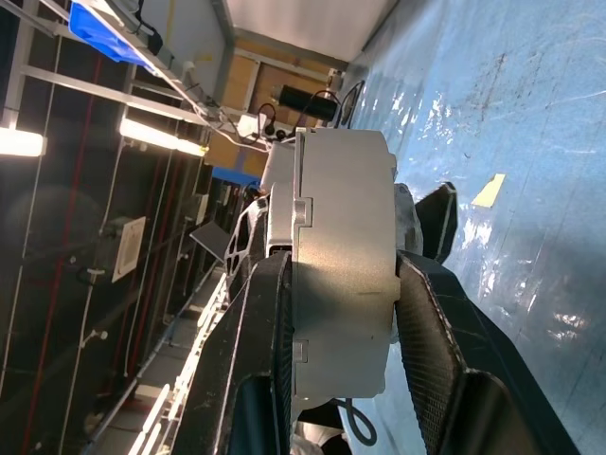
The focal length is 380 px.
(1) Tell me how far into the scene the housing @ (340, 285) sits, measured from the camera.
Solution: around 9.0 centimeters
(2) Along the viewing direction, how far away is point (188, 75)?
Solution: around 83.8 centimeters
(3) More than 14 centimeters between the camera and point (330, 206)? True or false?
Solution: false
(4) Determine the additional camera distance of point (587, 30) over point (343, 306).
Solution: around 12.2 centimeters
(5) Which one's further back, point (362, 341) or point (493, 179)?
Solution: point (493, 179)
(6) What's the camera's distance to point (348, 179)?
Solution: around 9.7 centimeters
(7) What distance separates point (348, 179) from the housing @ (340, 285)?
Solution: around 2.8 centimeters
